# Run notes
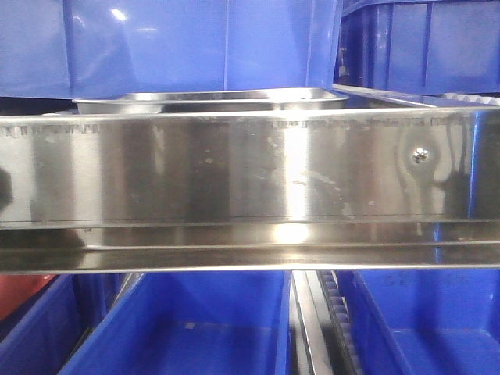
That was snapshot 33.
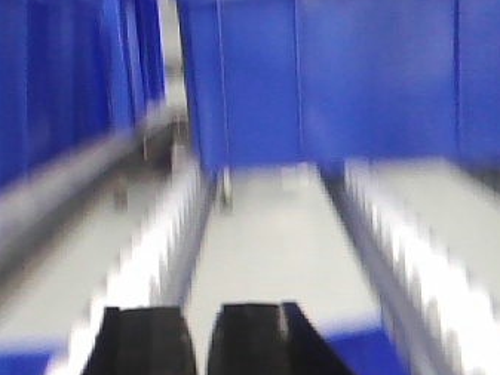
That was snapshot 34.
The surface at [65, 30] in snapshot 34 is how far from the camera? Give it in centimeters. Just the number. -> 73.5
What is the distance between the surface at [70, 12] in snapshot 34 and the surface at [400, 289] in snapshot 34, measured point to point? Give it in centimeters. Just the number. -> 50.2
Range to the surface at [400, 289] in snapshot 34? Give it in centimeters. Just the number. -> 40.3
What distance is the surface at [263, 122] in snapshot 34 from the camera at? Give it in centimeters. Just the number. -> 65.3
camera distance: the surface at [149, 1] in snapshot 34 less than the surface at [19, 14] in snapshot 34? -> No
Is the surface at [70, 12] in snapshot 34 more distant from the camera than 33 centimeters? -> Yes
